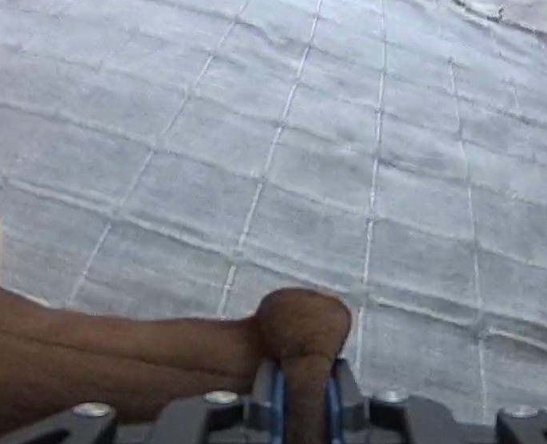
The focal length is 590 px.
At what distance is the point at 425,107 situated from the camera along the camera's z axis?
489 mm

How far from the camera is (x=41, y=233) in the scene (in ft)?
0.97

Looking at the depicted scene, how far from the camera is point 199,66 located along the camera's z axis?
0.45 meters

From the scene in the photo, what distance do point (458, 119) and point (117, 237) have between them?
314mm

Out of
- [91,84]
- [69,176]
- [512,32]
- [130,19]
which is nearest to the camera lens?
[69,176]

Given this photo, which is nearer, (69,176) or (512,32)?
(69,176)

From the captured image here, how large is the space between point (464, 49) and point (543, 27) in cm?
24.4

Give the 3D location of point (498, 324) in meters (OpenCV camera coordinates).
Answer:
(0.130, 0.059, 0.326)

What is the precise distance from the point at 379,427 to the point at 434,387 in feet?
0.66

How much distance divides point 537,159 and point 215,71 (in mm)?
279

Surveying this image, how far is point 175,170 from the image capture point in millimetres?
355

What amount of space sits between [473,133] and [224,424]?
1.418 feet

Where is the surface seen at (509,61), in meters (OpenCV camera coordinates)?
(0.262, -0.182, 0.621)

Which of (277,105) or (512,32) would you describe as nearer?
(277,105)

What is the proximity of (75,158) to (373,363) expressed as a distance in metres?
0.21

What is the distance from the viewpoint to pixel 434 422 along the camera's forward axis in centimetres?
8.8

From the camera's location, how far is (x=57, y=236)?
29.7 centimetres

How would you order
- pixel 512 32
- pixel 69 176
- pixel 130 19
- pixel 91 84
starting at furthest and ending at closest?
pixel 512 32 > pixel 130 19 > pixel 91 84 > pixel 69 176

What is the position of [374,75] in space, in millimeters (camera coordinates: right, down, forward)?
(87, -128, 508)

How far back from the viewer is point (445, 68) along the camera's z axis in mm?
559

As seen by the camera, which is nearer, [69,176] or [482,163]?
[69,176]

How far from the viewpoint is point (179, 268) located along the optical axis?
0.30 meters

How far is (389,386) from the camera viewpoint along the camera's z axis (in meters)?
0.28
